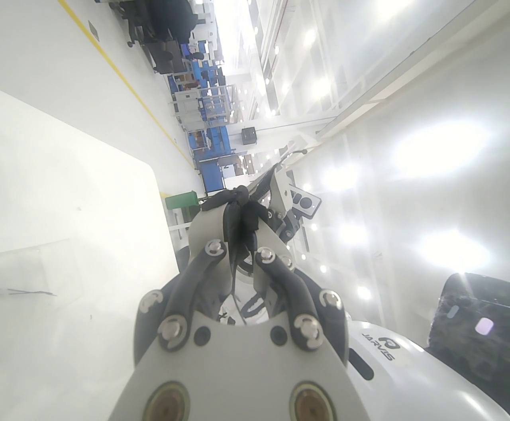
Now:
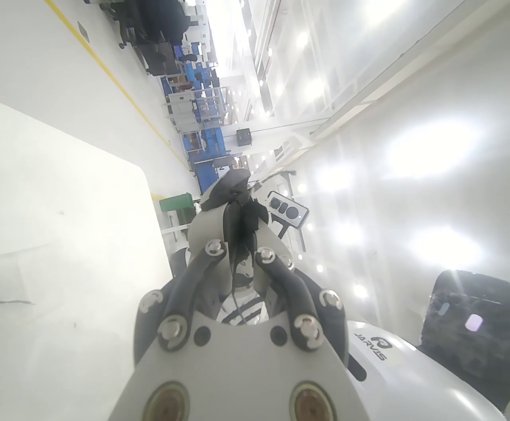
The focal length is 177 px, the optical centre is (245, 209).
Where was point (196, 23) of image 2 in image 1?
[203, 21]
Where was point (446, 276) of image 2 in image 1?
[455, 279]
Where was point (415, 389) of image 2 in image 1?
[423, 390]
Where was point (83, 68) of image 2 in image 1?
[92, 66]
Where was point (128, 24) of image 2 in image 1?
[136, 22]
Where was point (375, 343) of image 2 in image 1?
[383, 343]
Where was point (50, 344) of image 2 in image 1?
[69, 334]
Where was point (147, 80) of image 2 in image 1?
[154, 78]
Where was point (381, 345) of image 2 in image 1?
[388, 345]
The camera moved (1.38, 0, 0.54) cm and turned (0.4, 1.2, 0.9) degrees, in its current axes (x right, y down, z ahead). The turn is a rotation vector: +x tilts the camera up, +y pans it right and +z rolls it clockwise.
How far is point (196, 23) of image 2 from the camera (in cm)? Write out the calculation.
Match in image 1: (203, 21)
Lens distortion: small
With the camera's turn undone = (203, 21) rotated by (-0.4, -1.2, -0.9) degrees = (196, 23)
Shift in x = 196 - 196 = 0 px, too small to triangulate
Depth by eye ≈ 346.1 cm
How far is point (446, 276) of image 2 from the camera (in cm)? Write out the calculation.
Match in image 1: (455, 279)
Lens distortion: small
With the camera's turn undone = (455, 279) rotated by (-0.4, -1.2, -0.9) degrees = (448, 276)
Shift in x = 448 - 446 = 2 px, too small to triangulate
Depth by eye ≈ 47.1 cm
